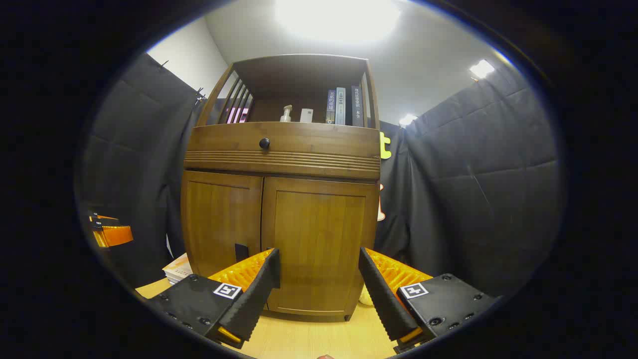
**Question:** pump bottle visible?
**Answer:** yes

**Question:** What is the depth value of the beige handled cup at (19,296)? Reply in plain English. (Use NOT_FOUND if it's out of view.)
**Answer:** NOT_FOUND

**Question:** distance camera point (316,282)
Reply in plain English.
**Answer:** Point (316,282) appears at a camera distance of 33.5 centimeters.

**Question:** Find the distance between the drawer at (299,144) and the camera. Reply in plain English. (Use NOT_FOUND if it's out of view.)
**Answer:** The z-distance from the camera to the drawer at (299,144) is 35.6 centimeters.

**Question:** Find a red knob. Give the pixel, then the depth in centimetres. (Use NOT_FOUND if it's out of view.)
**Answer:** NOT_FOUND

**Question:** The knob at (264,143) — depth? Reply in plain English. (Use NOT_FOUND if it's out of view.)
**Answer:** The depth of the knob at (264,143) is 33.5 centimeters.

